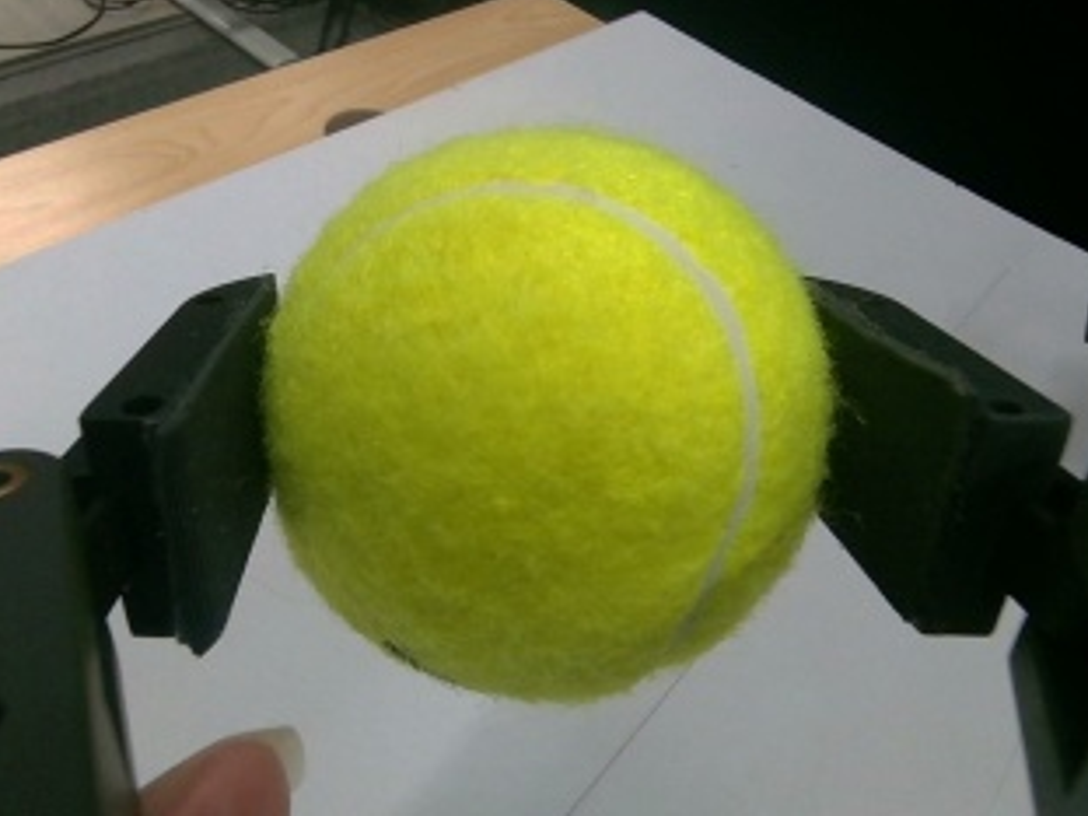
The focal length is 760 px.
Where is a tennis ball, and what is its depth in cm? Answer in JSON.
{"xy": [547, 397], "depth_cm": 7.4}
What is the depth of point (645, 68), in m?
0.506
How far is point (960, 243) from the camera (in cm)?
43.3
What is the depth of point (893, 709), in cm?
24.9
